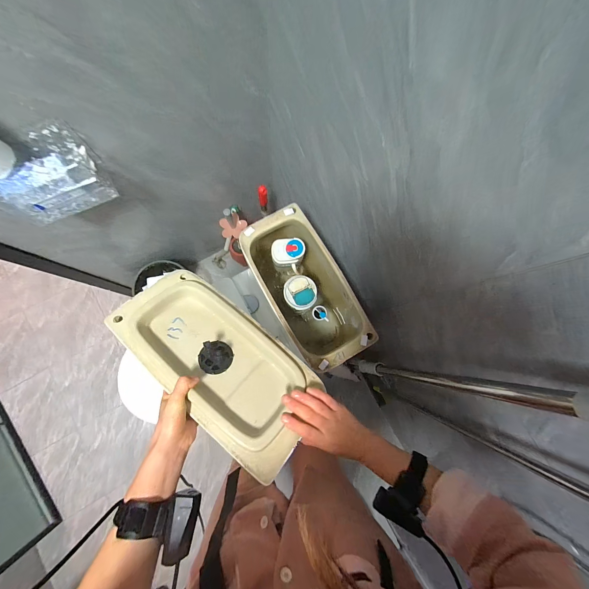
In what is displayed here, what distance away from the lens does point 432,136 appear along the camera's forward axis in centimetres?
30.7

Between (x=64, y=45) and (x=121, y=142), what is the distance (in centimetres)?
19.9

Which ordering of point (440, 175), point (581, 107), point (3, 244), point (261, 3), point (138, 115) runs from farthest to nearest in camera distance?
point (3, 244)
point (138, 115)
point (261, 3)
point (440, 175)
point (581, 107)

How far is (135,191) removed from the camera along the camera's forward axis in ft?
2.36

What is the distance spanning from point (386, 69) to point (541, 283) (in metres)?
0.30

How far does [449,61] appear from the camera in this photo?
0.25 metres

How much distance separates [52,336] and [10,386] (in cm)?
26.6

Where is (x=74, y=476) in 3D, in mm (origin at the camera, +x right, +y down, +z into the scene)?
(-1009, 834, 1208)

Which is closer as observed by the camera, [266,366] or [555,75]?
[555,75]

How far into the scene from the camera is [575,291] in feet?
0.86

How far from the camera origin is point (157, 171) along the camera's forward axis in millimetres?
694

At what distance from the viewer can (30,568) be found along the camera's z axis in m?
1.04

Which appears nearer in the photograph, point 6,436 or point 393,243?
point 393,243

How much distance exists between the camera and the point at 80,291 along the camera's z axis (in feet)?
4.24

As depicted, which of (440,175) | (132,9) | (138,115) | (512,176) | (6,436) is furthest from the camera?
(6,436)

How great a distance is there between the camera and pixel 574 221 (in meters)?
0.23

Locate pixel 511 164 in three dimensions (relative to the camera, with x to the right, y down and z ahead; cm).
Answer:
(20.4, -12.2, 24.8)

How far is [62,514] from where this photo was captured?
1156mm

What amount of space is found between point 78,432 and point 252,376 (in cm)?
130.2

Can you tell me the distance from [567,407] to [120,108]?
33.07 inches

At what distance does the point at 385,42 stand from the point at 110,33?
414 millimetres

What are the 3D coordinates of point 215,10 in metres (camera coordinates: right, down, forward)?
(-0.133, -0.474, 0.441)

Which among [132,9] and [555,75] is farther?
[132,9]
